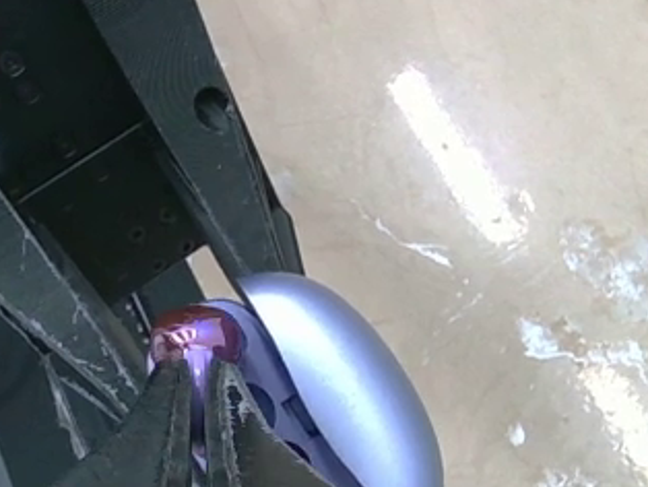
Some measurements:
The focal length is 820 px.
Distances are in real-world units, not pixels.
distance from point (x=285, y=302) to point (x=605, y=298) is roughly 0.31 meters
Point (x=230, y=294) is at a depth of 0.45 meters.
Seen from the camera, point (x=52, y=135) lies at a depth of 0.18 meters.
Point (x=628, y=170) sits 0.43 meters from the camera.
The actual distance between point (x=52, y=135) and point (x=230, y=294) is close to 0.28 meters.
